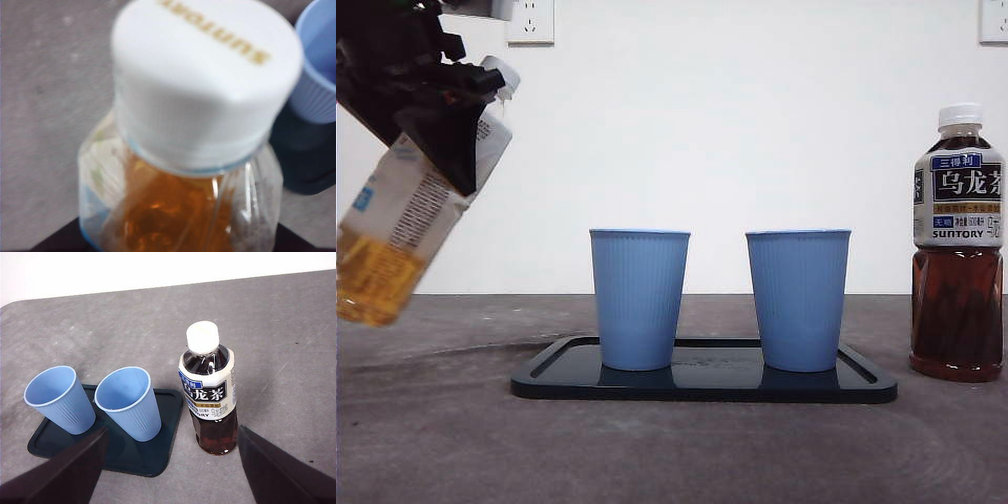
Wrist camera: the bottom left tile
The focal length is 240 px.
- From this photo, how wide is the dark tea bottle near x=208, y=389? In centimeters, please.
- roughly 5.6 cm
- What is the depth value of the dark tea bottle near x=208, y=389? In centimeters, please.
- roughly 24.1 cm
